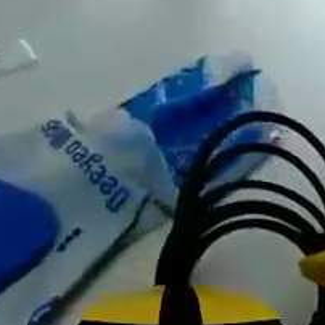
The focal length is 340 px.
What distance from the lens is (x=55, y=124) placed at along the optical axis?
24.5 cm

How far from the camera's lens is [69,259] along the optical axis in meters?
0.188

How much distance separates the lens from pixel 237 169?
23.7cm

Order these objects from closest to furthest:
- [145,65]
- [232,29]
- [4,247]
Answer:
[4,247], [145,65], [232,29]

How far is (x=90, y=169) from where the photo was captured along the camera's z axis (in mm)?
220

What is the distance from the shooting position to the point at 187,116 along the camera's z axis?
0.803 feet

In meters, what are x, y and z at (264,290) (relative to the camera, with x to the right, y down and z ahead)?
(0.060, 0.080, 0.192)

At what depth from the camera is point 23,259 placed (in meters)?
0.178

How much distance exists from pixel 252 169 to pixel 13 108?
196mm

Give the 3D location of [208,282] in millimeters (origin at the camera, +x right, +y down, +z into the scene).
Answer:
(26, 72, 194)

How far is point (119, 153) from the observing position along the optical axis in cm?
22.3

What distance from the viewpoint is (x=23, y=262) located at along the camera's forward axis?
0.581 ft

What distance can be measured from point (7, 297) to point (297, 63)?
354mm

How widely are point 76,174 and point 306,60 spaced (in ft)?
0.962

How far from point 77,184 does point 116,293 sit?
73 millimetres

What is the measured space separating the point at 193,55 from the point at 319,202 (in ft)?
0.640

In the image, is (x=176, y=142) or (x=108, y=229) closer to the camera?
(x=108, y=229)

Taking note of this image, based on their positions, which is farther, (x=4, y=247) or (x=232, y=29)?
(x=232, y=29)

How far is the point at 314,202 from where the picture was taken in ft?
0.752

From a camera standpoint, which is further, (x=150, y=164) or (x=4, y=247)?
(x=150, y=164)

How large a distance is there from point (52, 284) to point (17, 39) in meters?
0.266

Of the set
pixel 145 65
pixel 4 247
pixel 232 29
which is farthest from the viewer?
pixel 232 29

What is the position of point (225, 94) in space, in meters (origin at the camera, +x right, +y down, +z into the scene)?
(0.050, -0.053, 0.262)
